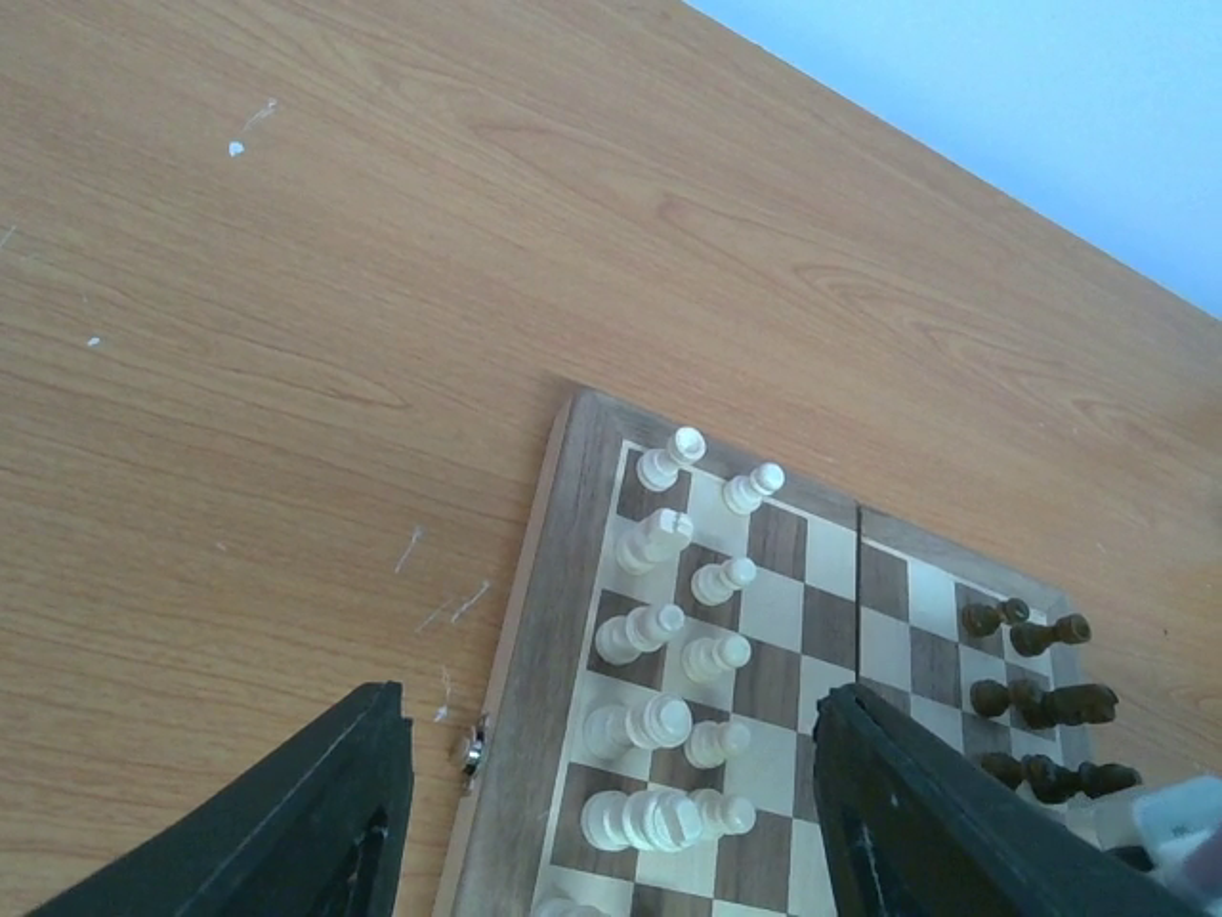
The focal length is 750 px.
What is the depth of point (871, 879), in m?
0.079
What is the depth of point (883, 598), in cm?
33.1
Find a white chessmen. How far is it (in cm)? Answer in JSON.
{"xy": [659, 467], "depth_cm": 29.3}
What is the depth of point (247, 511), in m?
0.256
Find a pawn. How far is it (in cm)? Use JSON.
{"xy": [745, 491], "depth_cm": 30.7}
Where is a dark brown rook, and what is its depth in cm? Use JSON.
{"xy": [1028, 639], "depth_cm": 35.1}
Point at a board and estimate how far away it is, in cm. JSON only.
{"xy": [854, 597], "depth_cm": 32.4}
